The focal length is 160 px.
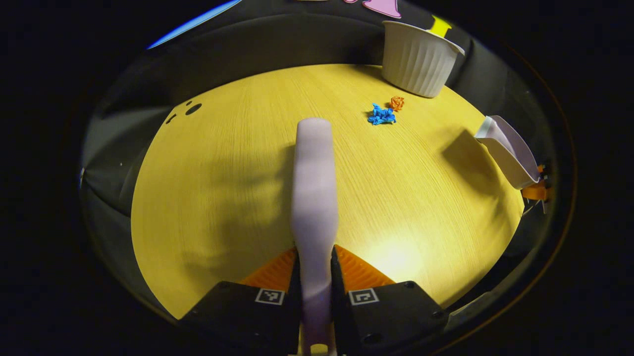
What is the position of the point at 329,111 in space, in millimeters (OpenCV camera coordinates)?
(22, -132, 237)

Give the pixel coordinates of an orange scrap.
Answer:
[396,103]

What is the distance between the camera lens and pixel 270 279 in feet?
0.262

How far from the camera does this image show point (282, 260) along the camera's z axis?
10.6cm

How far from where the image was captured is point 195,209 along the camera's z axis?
0.168 m

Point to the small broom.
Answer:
(314, 193)

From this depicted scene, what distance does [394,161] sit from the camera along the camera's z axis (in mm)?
191

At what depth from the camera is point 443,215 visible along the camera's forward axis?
6.07 inches

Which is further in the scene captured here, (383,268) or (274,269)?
(383,268)

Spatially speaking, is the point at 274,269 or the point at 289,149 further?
the point at 289,149

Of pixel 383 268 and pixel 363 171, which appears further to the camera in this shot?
pixel 363 171

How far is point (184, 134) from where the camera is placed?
235 mm

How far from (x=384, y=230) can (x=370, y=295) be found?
4.16 inches

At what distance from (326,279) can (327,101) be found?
0.291m

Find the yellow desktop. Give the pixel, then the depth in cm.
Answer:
(223, 198), 17.5 cm

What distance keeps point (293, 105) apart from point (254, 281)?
0.282 m

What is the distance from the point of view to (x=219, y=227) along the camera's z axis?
158mm

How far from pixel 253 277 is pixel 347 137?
0.688 ft

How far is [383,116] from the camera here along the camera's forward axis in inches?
8.48

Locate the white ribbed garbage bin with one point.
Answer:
(418, 59)

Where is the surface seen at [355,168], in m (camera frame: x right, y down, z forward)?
(0.048, -0.018, 0.187)

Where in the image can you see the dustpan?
(507, 151)
